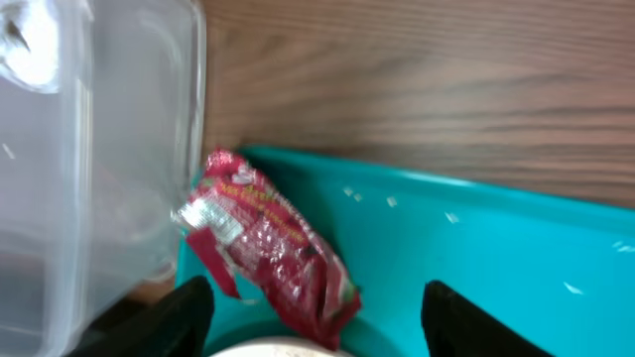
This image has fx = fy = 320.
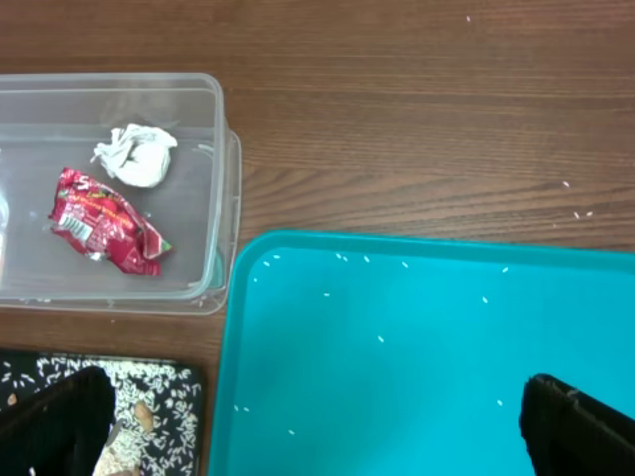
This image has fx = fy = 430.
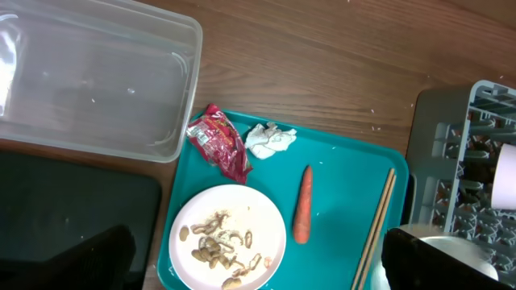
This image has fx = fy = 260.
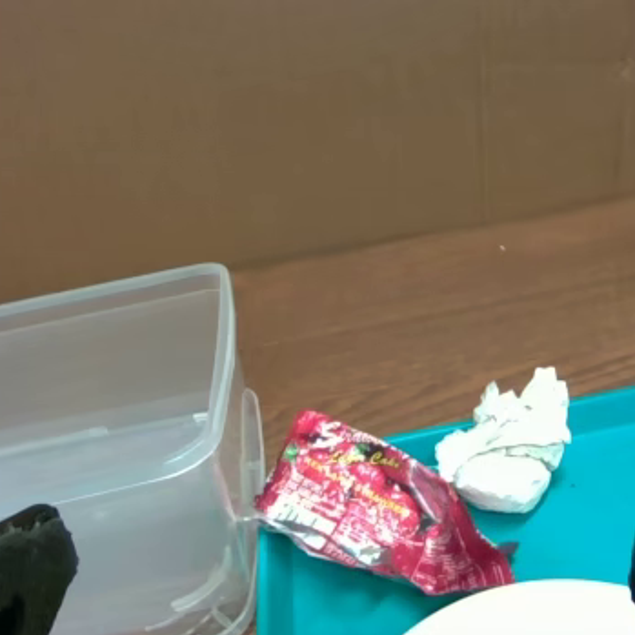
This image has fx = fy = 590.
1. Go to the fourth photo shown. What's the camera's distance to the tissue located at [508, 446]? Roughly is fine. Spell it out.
two hundred ninety millimetres
